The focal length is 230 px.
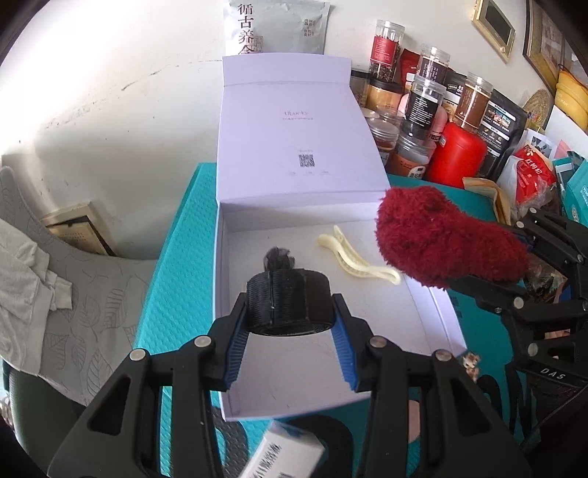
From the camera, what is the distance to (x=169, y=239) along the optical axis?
0.936ft

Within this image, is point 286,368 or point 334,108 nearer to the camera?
point 286,368

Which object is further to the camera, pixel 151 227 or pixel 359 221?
pixel 151 227

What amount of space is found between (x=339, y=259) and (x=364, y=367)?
0.205 m

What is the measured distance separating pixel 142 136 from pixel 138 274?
1.285ft

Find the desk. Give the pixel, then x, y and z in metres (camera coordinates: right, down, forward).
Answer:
[176,257], at (-0.148, 0.027, 0.267)

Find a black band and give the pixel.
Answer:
(289, 300)

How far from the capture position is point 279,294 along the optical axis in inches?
3.88

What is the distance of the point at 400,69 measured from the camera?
348 mm

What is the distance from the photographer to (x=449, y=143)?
330 mm

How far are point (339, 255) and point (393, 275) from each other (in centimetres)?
7.2

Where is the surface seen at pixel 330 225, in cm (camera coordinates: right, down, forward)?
(5.5, -1.5, 31.3)

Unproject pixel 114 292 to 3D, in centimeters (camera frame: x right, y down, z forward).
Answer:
(-51.4, 16.3, 49.7)

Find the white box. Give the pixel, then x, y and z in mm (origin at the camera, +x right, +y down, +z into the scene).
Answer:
[437, 313], at (161, 83, 200)

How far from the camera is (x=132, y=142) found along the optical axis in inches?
15.64

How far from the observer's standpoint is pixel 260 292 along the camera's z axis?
10.2cm

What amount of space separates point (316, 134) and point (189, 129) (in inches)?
11.83

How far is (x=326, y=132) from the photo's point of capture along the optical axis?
297mm

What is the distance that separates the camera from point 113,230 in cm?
57.1

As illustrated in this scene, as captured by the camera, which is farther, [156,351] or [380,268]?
[380,268]
